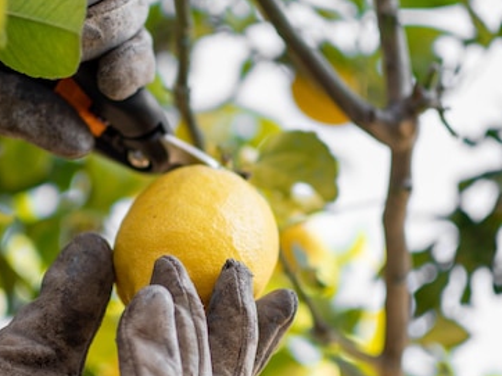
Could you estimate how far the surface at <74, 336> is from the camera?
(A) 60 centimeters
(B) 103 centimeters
(A) 60 centimeters
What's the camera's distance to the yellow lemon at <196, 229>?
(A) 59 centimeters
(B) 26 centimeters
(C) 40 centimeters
(A) 59 centimeters
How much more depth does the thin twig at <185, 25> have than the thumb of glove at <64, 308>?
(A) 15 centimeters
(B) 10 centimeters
(A) 15 centimeters
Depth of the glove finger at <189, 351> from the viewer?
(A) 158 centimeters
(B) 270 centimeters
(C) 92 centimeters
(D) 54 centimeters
(D) 54 centimeters
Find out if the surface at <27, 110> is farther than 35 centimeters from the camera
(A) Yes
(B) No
(A) Yes
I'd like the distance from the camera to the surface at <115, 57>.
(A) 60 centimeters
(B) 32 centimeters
(A) 60 centimeters
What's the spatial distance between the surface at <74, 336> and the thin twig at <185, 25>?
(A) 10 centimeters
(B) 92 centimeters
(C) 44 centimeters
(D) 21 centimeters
(D) 21 centimeters
